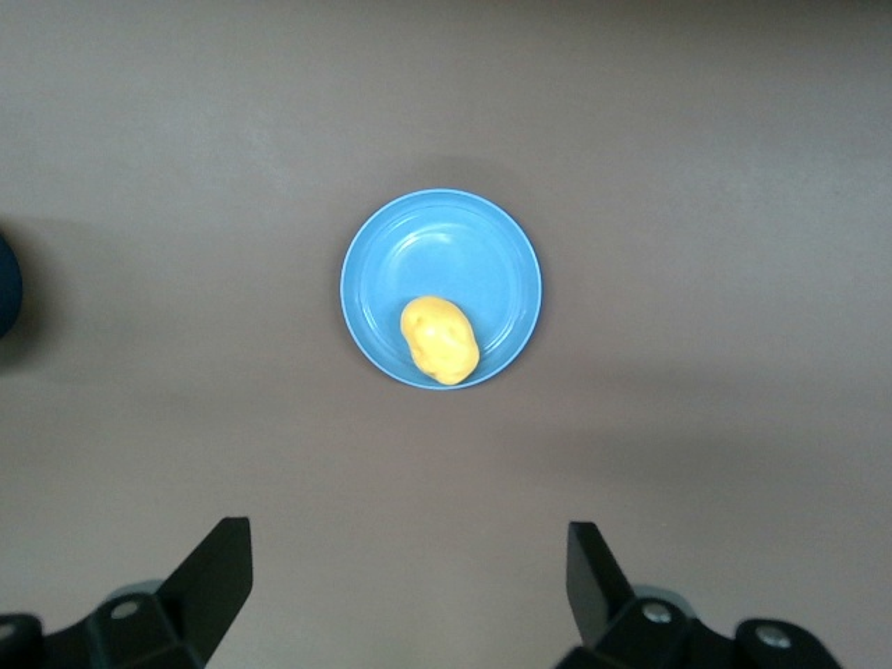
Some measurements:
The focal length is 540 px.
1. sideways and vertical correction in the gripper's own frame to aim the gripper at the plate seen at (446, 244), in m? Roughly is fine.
Right 0.01 metres; up 0.11 metres
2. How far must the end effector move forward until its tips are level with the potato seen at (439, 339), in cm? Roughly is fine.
About 36 centimetres
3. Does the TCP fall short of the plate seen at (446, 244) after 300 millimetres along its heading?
Yes
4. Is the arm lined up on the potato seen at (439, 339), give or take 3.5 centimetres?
Yes
